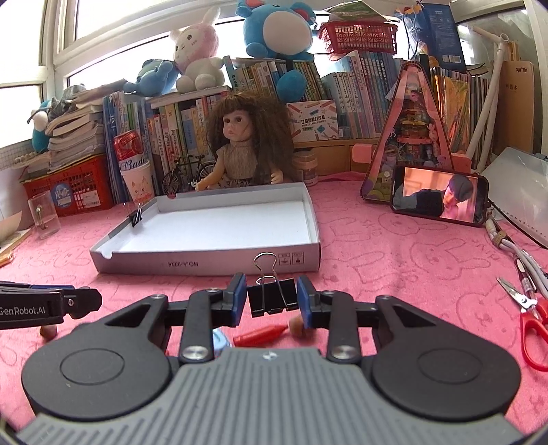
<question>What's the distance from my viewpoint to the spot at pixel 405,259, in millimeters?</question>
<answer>271</answer>
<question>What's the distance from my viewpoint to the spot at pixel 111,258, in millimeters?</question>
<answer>286</answer>
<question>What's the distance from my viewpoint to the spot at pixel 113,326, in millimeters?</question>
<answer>65</answer>
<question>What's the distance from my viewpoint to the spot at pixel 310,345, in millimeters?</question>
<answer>185</answer>
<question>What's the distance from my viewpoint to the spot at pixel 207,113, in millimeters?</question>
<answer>596</answer>
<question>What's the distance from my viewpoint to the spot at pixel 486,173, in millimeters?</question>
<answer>395</answer>
